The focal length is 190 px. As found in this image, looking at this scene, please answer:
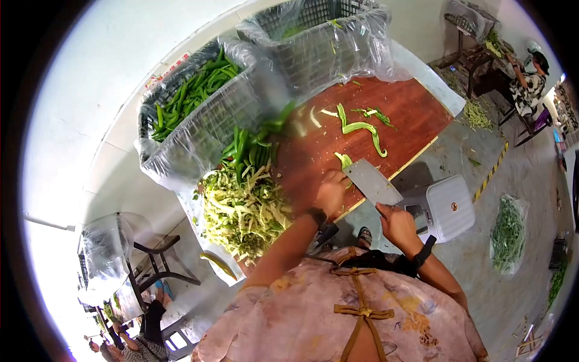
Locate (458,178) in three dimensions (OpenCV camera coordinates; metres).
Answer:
(0.809, -0.071, 0.738)

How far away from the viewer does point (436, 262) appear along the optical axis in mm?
311

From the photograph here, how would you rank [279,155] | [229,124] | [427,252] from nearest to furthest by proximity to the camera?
1. [427,252]
2. [229,124]
3. [279,155]

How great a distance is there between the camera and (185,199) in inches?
24.63

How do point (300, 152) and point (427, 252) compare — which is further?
point (300, 152)

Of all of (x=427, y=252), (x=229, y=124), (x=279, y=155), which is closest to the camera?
(x=427, y=252)

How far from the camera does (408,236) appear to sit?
0.359 meters

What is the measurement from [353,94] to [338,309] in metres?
0.660

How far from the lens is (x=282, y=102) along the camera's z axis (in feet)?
1.962

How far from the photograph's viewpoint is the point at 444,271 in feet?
0.960

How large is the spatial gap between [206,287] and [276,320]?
1491 mm

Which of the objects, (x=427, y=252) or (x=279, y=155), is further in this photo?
(x=279, y=155)

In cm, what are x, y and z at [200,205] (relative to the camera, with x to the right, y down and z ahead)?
(-39.1, 5.2, 60.9)

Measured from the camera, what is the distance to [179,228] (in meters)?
1.358

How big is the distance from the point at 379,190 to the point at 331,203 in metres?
0.144

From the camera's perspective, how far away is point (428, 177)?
1.214 m

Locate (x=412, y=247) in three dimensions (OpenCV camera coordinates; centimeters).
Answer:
(23.2, 12.1, 34.6)

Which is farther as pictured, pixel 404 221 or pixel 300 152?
pixel 300 152

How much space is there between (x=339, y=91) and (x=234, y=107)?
0.378 metres

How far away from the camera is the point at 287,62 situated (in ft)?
1.407

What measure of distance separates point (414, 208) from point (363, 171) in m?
0.943

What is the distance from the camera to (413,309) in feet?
0.616

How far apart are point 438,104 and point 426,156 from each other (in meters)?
0.802
